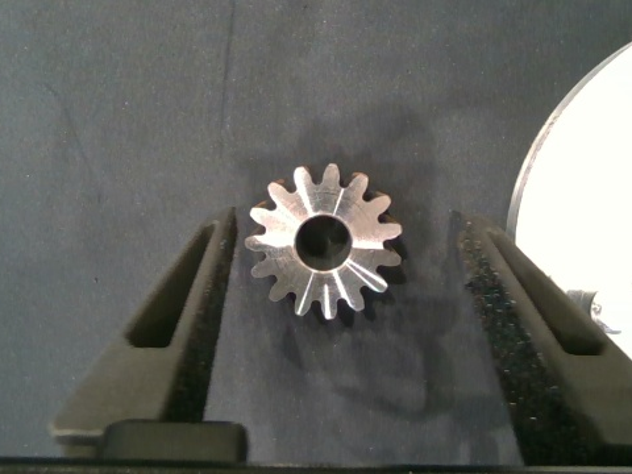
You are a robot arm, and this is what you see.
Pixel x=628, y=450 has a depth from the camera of 6.4cm.
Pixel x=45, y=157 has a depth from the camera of 13.7cm.
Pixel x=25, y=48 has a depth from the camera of 13.1cm.
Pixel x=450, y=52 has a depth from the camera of 13.0cm.
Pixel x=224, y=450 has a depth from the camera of 6.1cm.
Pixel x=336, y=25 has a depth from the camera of 12.9cm.
